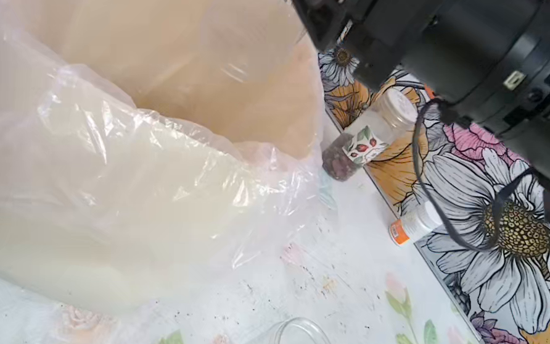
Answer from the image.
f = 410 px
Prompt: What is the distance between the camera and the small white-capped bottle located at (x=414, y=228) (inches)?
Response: The camera is 28.4 in from the small white-capped bottle located at (x=414, y=228).

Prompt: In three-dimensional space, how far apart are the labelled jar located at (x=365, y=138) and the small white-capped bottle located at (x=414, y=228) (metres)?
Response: 0.170 m

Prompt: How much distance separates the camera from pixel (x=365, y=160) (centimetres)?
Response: About 70.1 cm from the camera.

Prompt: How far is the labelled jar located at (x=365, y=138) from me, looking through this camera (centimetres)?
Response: Approximately 68.0 cm.

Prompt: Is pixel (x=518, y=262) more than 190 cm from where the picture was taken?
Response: No

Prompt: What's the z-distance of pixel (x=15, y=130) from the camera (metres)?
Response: It's 0.188 m away.

